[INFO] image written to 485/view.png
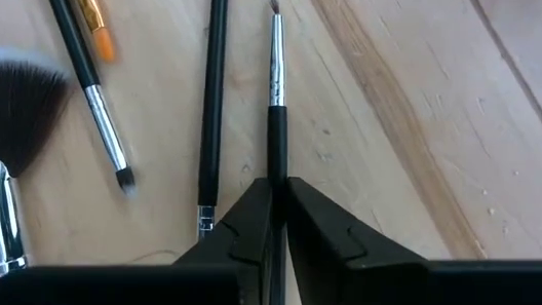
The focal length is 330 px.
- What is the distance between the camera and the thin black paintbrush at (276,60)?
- About 11.1 cm from the camera.
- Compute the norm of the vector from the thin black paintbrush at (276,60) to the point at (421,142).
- About 5.6 cm.
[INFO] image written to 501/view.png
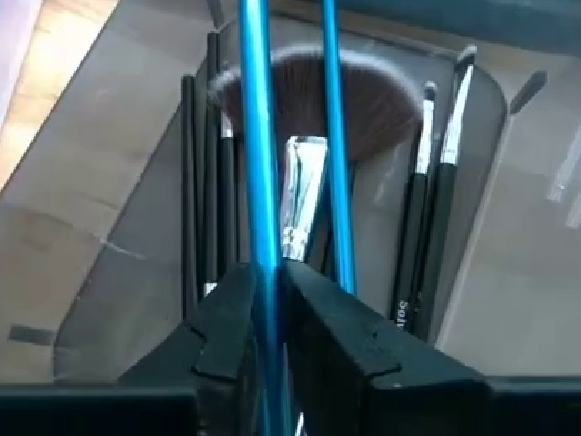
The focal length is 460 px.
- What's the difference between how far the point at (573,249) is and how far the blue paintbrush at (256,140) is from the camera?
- It's 5.3 cm farther away.
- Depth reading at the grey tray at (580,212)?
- I'd say 17.3 cm.
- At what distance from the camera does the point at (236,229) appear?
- About 16.9 cm from the camera.
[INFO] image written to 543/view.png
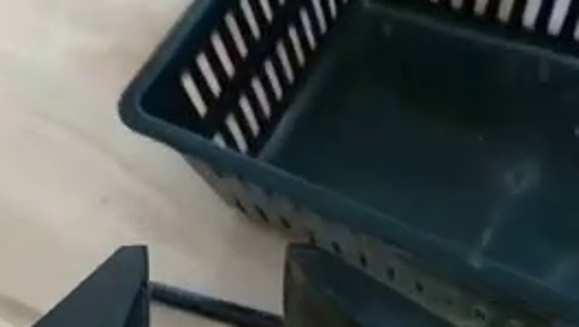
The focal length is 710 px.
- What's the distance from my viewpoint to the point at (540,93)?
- 22.6 cm or so.
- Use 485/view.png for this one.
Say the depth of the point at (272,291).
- It's 10.9 cm away.
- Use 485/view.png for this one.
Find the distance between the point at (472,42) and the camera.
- Its depth is about 11.3 cm.
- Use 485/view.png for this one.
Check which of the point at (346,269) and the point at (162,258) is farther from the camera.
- It would be the point at (162,258).
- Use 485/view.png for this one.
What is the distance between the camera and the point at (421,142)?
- 11.5 cm.
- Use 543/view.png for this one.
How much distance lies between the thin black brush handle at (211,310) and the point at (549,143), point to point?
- ~10.8 cm
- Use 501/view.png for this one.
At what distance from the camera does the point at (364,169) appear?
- I'd estimate 17.9 cm.
